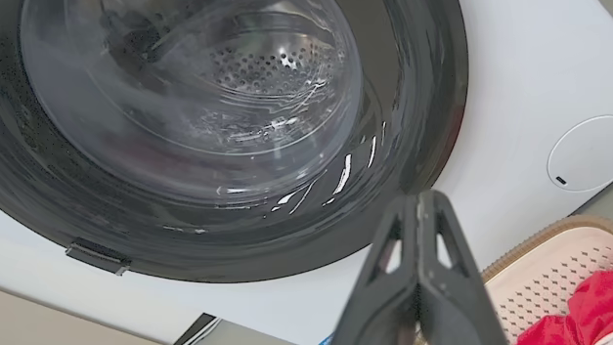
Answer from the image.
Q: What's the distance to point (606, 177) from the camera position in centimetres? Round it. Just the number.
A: 53
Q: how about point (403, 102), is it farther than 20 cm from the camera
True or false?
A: True.
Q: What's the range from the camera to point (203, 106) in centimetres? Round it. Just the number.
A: 54
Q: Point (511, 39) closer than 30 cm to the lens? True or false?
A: False.
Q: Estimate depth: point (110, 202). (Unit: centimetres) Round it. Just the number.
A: 57
